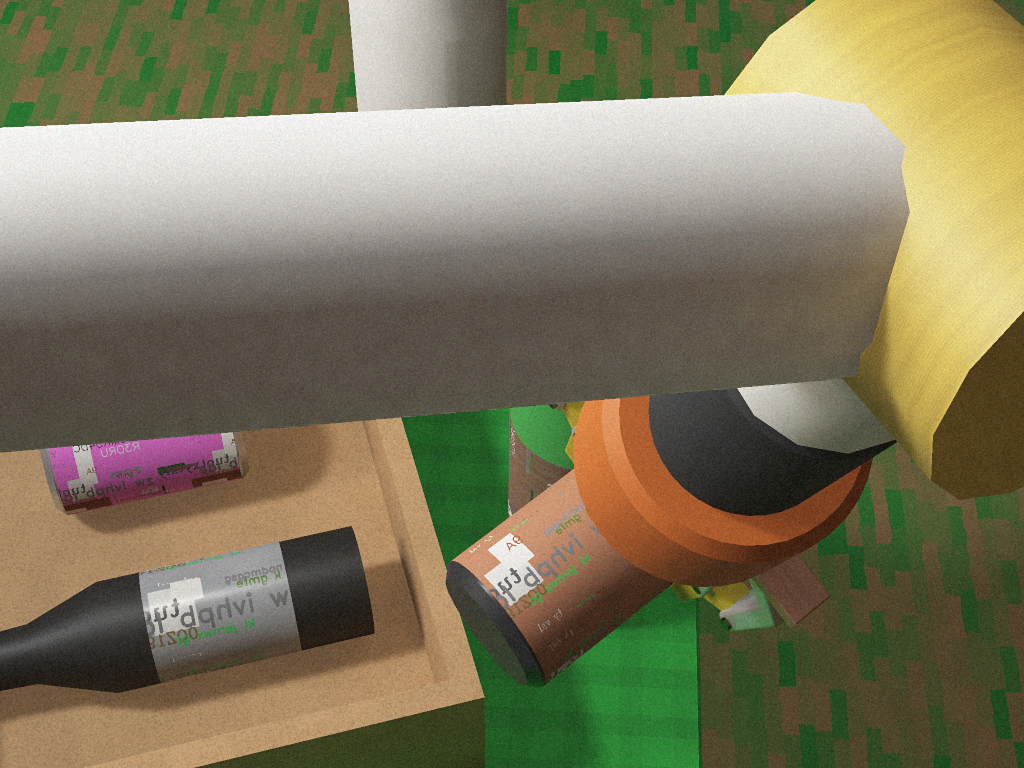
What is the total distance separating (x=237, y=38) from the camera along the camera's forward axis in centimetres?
240.3

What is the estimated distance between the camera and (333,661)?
861mm

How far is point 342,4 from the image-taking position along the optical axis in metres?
2.460

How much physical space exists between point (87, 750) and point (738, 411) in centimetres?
57.6

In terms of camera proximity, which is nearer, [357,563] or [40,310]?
[40,310]

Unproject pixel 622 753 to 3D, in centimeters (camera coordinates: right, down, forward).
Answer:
(5.8, 19.5, 83.1)

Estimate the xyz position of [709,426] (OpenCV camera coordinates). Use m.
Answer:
(0.047, 0.010, 0.374)

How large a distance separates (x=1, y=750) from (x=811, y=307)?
2.228 ft

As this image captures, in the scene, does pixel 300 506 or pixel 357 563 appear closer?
pixel 357 563

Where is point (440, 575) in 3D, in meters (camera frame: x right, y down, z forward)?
(-0.037, 0.099, 0.813)

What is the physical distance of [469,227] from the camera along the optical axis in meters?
0.245

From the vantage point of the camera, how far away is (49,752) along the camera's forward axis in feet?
2.706

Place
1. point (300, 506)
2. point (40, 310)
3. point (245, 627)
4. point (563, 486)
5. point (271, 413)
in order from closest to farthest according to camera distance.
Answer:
1. point (40, 310)
2. point (271, 413)
3. point (563, 486)
4. point (245, 627)
5. point (300, 506)

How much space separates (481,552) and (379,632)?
35.7 cm

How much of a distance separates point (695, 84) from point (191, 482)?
159.2 cm

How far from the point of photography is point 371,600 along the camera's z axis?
0.887 m

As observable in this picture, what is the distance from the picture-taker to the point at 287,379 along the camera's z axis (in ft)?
0.806

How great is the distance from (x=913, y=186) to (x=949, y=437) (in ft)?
0.139

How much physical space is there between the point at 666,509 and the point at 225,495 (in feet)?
1.834

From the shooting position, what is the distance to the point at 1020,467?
287mm

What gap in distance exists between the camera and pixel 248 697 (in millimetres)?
847

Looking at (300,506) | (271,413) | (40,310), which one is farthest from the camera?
(300,506)

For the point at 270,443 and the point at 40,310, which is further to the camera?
the point at 270,443
